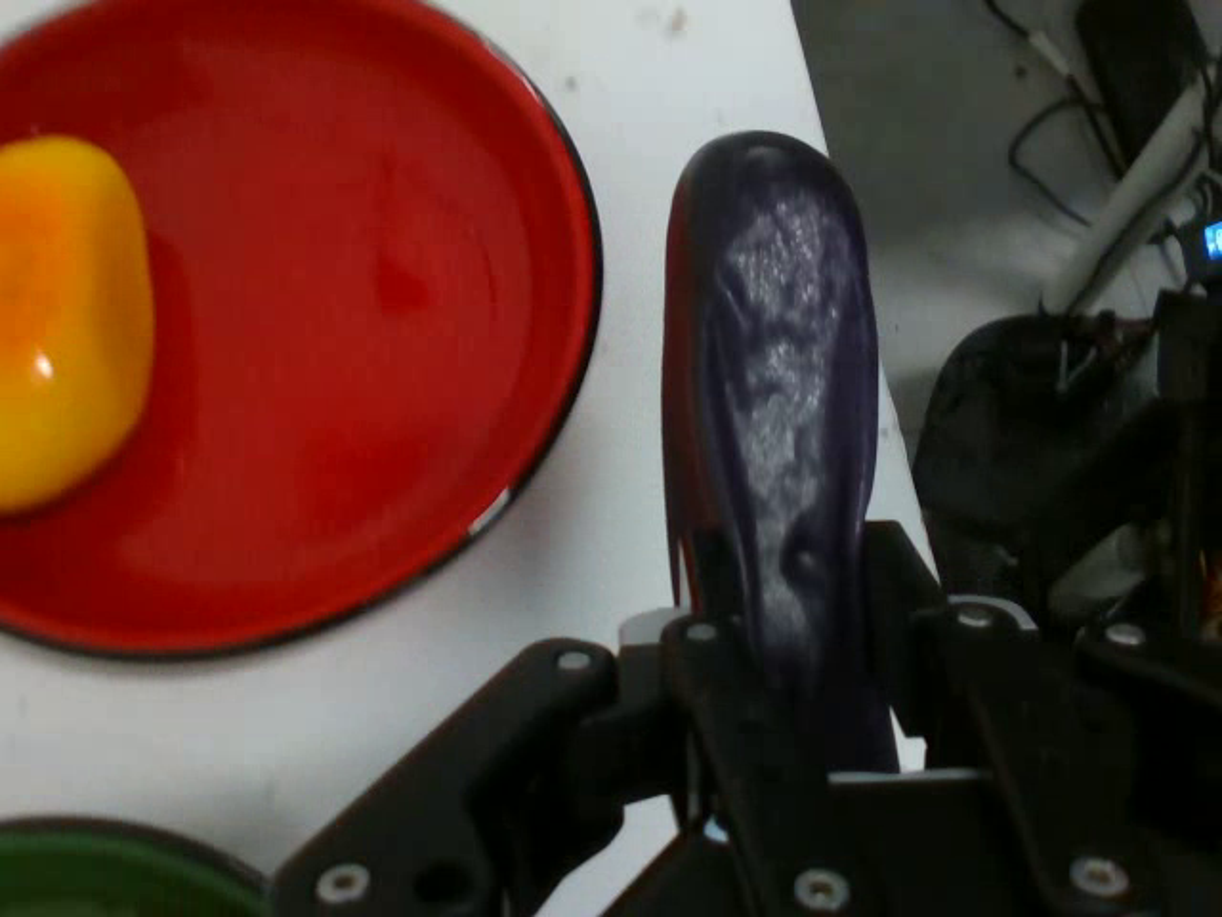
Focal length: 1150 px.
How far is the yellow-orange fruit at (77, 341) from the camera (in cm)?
37.4
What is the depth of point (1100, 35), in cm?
117.0
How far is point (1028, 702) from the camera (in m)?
0.125
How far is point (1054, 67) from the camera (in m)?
1.221
